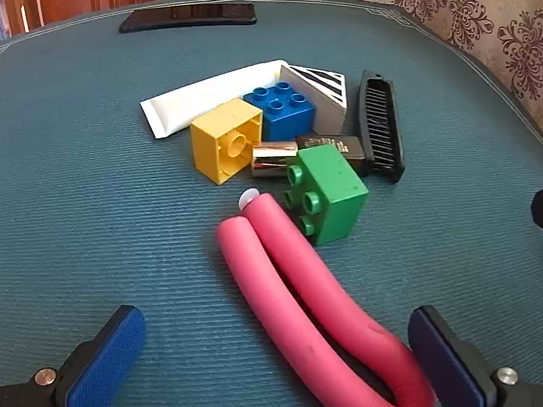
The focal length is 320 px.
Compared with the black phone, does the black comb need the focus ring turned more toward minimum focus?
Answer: yes
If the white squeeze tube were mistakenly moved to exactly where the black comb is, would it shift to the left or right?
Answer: right
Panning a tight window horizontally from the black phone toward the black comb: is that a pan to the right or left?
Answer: right
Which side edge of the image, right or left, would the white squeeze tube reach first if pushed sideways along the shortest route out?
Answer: left
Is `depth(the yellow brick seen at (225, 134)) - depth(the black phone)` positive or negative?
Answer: negative
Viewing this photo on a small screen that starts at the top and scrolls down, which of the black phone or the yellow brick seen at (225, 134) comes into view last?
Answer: the yellow brick
